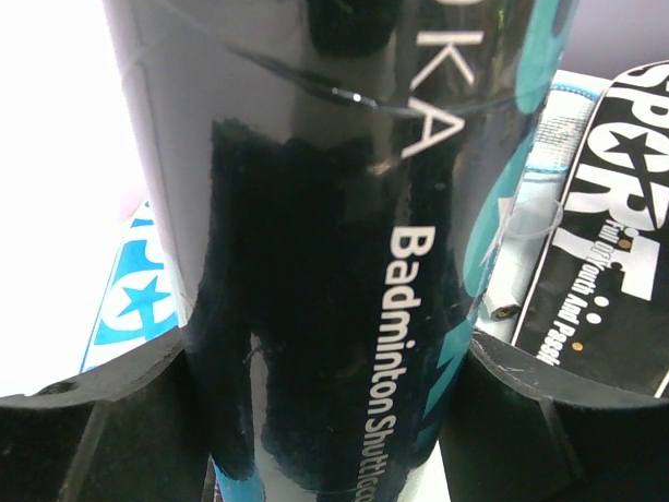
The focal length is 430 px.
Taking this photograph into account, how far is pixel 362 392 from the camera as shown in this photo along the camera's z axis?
78 millimetres

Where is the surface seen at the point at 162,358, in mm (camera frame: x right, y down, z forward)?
(-37, 23, 91)

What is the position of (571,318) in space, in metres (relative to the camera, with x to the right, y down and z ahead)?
(0.231, 0.066, 0.412)

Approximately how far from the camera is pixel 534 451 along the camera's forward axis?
65mm

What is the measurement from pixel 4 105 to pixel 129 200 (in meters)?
0.198

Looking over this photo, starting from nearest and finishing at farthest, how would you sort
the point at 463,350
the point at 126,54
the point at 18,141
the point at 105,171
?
the point at 126,54, the point at 463,350, the point at 18,141, the point at 105,171

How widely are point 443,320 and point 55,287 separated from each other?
2.148 feet

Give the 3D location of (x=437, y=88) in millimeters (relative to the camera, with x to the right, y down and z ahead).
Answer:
(12, -19, 51)

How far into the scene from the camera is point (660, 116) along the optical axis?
578mm

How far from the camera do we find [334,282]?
6.4 centimetres

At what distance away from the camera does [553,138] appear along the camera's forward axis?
1.974 ft

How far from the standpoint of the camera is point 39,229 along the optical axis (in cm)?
59.0

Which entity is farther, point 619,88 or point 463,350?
point 619,88

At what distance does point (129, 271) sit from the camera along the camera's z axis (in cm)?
56.4

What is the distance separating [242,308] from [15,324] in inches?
24.98

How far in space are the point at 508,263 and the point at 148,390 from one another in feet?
1.539

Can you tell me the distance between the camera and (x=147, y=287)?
54.2cm

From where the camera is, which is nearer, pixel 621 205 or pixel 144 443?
pixel 144 443

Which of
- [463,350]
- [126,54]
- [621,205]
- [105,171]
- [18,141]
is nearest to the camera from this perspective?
[126,54]

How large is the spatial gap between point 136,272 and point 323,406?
54.7 cm

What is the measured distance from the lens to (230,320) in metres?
0.073

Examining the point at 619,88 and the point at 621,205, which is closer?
the point at 621,205

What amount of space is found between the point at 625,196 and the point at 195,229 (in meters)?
0.568
